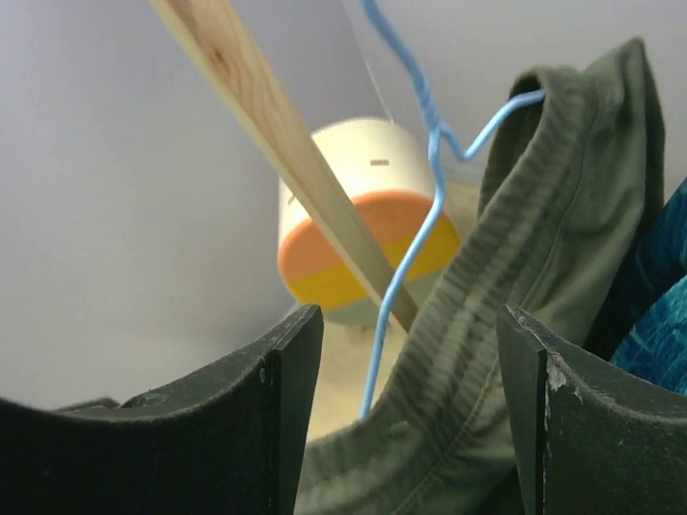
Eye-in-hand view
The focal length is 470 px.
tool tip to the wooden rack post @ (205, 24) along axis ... 102 millimeters
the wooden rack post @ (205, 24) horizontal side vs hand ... left
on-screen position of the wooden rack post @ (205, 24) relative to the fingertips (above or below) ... above
